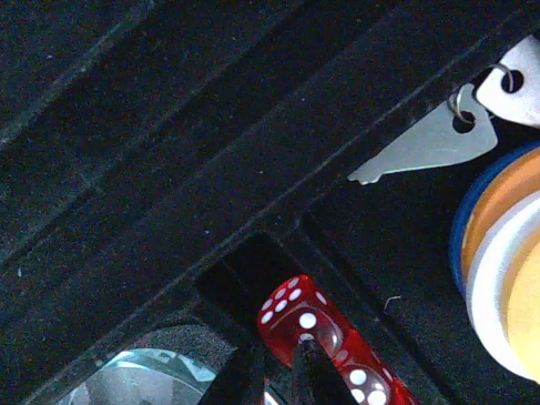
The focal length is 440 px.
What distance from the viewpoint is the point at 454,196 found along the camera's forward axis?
4.07 inches

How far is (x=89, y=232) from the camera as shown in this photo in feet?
0.343

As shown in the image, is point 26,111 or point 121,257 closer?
point 26,111

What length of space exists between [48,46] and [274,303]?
0.252 ft

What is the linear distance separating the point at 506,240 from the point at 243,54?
0.223ft

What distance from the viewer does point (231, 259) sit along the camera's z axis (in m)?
0.107

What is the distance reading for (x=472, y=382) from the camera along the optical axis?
11.4cm

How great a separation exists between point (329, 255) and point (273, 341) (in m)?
0.023

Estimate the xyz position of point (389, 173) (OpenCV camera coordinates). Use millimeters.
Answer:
(28, -7, 103)

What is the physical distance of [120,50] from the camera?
85mm

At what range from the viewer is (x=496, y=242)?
0.089 metres

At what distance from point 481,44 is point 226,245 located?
0.200 feet

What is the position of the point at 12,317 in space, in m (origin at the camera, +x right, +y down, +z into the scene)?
(-0.066, 0.029, 0.110)

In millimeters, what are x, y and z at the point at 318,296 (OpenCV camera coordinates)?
(11, 22, 99)

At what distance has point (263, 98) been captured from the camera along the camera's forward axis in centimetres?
9.8

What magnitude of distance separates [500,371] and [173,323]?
0.285 feet

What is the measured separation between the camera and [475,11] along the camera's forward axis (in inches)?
3.29

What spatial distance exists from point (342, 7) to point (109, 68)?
0.051 meters

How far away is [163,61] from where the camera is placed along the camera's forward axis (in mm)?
94
